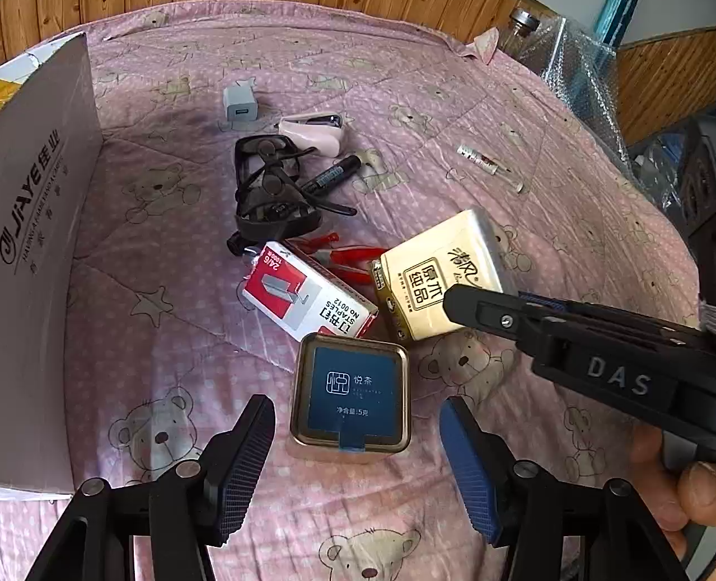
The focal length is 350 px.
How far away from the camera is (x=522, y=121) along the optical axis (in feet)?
1.56

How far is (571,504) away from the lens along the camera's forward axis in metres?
0.06

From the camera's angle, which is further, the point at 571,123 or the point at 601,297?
the point at 571,123

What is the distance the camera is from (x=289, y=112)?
316 millimetres

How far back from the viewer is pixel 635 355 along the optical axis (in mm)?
67

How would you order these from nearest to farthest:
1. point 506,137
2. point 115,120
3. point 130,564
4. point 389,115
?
point 130,564 < point 115,120 < point 389,115 < point 506,137

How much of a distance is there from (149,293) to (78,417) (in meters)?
0.09

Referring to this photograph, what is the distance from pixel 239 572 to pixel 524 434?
0.18m

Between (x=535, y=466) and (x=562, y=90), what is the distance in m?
0.94

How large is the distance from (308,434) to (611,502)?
0.10 m

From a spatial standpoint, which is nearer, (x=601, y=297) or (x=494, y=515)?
(x=494, y=515)

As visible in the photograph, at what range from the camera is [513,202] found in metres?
0.32

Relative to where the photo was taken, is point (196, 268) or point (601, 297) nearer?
point (196, 268)

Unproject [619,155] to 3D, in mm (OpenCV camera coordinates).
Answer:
(613, -332, 592)

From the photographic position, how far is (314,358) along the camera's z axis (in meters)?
0.14

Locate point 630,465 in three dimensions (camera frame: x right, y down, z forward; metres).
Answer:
(0.222, 0.136, 0.185)

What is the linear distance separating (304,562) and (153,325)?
0.15 meters

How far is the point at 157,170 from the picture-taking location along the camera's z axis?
0.23 metres

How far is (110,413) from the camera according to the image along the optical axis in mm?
137

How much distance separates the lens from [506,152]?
0.38m

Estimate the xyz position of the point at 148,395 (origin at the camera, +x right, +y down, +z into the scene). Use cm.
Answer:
(-10.9, 5.3, 14.9)

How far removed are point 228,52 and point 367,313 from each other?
461mm

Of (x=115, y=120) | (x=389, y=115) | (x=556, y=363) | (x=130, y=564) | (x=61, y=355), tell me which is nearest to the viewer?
(x=130, y=564)
